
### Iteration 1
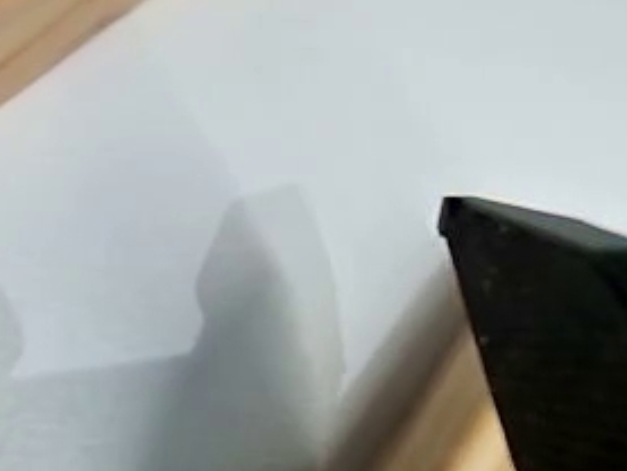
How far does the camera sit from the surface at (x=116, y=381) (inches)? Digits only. 3.9

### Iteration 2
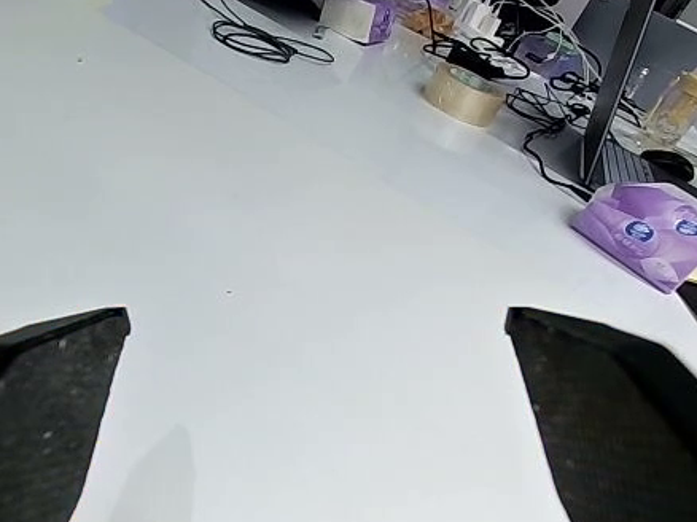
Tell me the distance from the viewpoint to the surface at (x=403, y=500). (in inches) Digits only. 8.2
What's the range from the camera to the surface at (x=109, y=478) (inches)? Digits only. 6.6
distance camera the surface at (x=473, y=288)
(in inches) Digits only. 14.5
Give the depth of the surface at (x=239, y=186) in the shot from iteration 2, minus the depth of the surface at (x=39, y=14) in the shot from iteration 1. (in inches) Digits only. 9.9
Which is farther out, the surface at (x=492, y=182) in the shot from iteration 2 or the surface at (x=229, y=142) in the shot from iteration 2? surface at (x=492, y=182) in the shot from iteration 2
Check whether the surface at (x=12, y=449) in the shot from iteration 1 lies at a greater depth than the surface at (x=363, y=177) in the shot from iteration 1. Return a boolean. False
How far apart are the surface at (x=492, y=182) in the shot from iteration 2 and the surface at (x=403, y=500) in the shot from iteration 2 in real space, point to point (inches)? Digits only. 17.0
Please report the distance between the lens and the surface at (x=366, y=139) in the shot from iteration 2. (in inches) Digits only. 20.4
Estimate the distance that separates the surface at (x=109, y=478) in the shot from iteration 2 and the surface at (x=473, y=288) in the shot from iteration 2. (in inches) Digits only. 10.9
